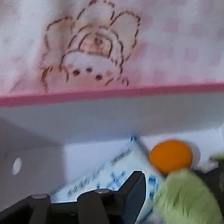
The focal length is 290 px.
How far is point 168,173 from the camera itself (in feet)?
0.962

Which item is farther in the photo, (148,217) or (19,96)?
(148,217)

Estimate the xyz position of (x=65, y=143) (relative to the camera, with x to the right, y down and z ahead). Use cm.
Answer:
(-5.4, 3.5, 32.4)

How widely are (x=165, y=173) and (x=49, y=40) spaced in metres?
0.179

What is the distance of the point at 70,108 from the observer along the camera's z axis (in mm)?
259

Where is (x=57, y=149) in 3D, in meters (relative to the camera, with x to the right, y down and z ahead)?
(-0.064, 0.042, 0.328)

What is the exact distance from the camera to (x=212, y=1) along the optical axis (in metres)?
0.250

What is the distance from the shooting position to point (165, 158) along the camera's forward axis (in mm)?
296

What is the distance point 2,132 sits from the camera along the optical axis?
278mm

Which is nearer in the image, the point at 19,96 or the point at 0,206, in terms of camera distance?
the point at 19,96

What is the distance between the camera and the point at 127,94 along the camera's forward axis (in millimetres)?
254

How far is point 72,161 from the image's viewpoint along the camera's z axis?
0.323 meters

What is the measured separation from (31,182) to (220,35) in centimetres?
25.7

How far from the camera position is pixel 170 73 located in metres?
0.299

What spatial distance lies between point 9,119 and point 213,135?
24.6 centimetres

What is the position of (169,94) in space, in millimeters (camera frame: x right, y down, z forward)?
(53, -16, 263)

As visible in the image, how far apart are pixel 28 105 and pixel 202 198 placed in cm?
17.2

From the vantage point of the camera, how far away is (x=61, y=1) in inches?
9.90

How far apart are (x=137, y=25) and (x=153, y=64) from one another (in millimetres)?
46

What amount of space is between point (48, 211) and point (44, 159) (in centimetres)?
23.8
